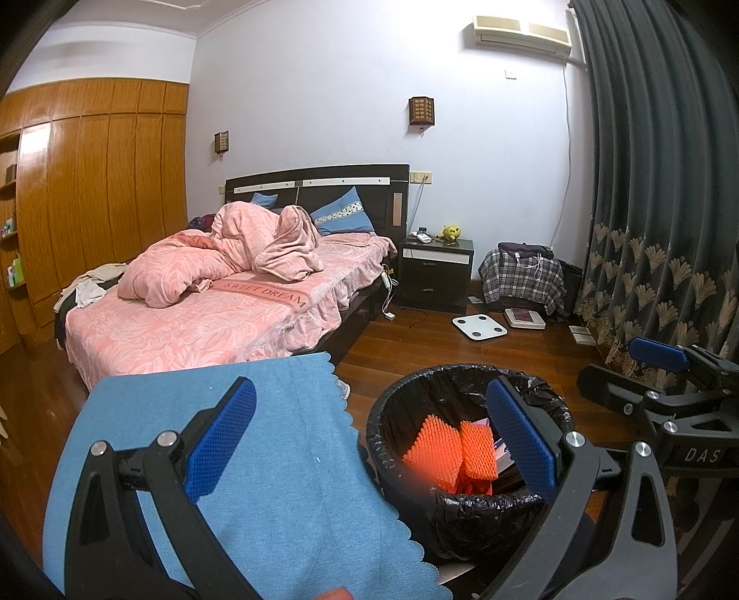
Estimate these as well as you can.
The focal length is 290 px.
Which one is less deep in the scene, the nightstand or the black-lined trash bin?
=> black-lined trash bin
For a 270 mm opening, is the nightstand narrow enough? (Y/N)
=> N.
If you stretched a string from the black-lined trash bin at (455,525) straight to the nightstand at (434,273), how long would it be, in millimetres? A rough figure will do. Number only.
=> 1755
